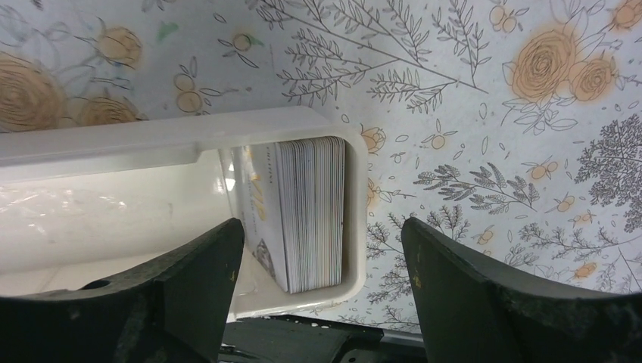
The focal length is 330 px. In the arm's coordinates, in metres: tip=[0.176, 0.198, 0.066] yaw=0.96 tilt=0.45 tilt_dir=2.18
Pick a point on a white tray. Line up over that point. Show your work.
White tray: pixel (130, 181)
Spot straight below the gripper: (320, 219)
Gap right in the image: about -0.103 m
Gap up in the image: about 0.002 m
Image right, in the arm's axes = (cos(yaw), sin(yaw)) = (cos(0.96), sin(0.96)) = (0.574, 0.819)
Image up, in the arm's axes = (-sin(yaw), cos(yaw)) = (-0.819, 0.574)
Move = gap right * image right + gap up * image up = -0.103 * (0.574, 0.819) + 0.002 * (-0.819, 0.574) = (-0.061, -0.083) m
New position = tip + move = (0.176, 0.198) + (-0.061, -0.083) = (0.115, 0.115) m
Length of the move = sqrt((-0.061)^2 + (-0.083)^2) = 0.103 m
Lined up to begin with (within 0.02 m)? 0.103 >= 0.02, so no
